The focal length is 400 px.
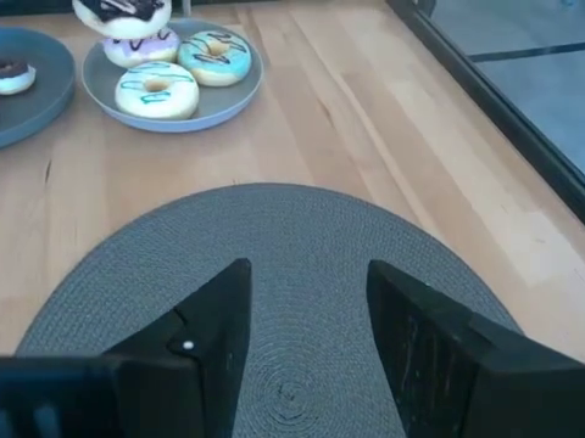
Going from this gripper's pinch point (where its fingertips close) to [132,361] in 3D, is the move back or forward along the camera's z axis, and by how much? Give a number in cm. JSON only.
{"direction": "back", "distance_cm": 7.5}

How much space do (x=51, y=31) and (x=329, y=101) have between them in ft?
1.154

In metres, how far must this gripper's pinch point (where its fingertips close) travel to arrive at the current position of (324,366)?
0.179

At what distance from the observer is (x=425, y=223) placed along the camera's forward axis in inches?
14.24

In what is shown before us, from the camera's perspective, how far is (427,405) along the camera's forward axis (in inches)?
2.99

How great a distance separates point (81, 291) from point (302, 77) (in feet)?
1.116

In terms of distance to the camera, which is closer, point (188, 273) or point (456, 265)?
point (188, 273)

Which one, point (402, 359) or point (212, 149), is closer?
point (402, 359)

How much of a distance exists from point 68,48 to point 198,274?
1.147ft

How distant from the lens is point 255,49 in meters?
0.453

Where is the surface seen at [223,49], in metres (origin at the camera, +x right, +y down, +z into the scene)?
(-0.077, -0.189, 0.436)

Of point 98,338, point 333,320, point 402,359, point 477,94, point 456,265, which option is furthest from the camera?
point 477,94

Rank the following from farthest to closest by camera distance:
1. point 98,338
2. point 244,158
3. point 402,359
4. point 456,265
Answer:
point 244,158, point 456,265, point 98,338, point 402,359

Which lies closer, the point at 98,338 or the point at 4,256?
the point at 98,338

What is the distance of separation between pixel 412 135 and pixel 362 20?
0.802 feet

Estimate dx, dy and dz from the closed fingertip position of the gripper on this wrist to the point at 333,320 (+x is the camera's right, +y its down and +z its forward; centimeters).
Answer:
(2.4, 5.5, 18.0)

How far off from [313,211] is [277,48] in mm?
268

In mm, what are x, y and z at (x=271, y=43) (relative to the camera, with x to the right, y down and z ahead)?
(-28, -228, 511)

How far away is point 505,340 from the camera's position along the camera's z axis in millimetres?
65

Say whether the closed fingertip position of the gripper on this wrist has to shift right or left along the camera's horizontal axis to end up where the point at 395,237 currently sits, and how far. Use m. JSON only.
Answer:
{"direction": "right", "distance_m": 0.082}

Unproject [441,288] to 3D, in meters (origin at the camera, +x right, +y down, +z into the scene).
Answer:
(0.115, 0.054, 0.312)

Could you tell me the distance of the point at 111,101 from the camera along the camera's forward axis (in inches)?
15.45

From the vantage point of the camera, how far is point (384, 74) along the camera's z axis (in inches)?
19.64

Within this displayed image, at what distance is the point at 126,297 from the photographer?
27.7 centimetres

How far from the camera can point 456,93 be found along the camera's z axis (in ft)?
1.618

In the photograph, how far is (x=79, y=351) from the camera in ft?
0.824

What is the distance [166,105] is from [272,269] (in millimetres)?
196
